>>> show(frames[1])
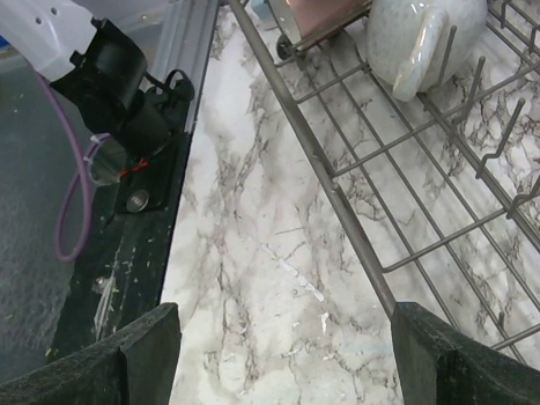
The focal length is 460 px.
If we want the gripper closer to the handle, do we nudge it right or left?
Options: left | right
right
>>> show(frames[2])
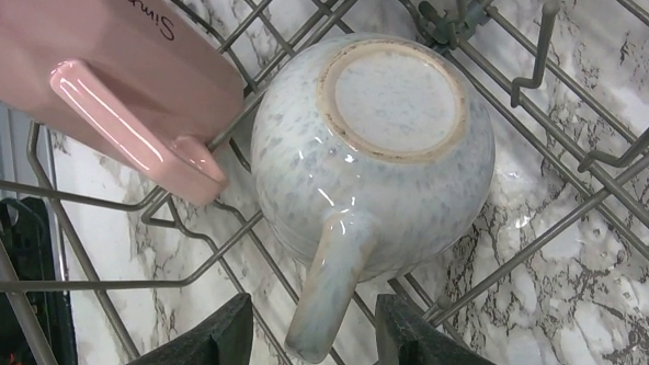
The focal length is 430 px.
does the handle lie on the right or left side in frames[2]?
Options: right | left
left
